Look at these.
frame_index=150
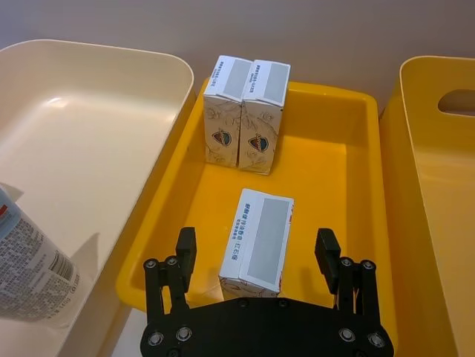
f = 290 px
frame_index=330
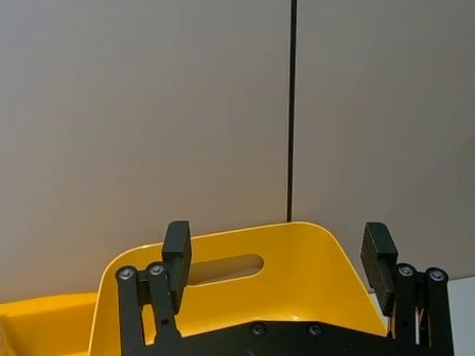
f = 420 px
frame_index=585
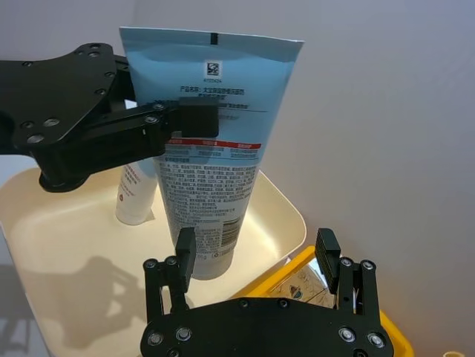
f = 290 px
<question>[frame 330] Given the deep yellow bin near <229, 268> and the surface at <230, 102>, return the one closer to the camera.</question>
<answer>surface at <230, 102></answer>
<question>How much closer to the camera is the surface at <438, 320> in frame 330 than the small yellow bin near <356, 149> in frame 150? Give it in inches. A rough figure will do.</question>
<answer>7</answer>
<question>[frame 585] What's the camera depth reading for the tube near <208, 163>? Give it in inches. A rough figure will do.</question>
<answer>6</answer>
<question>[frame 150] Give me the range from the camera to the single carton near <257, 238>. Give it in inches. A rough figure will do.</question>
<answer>7</answer>
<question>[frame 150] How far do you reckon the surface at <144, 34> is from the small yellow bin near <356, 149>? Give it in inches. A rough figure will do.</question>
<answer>10</answer>
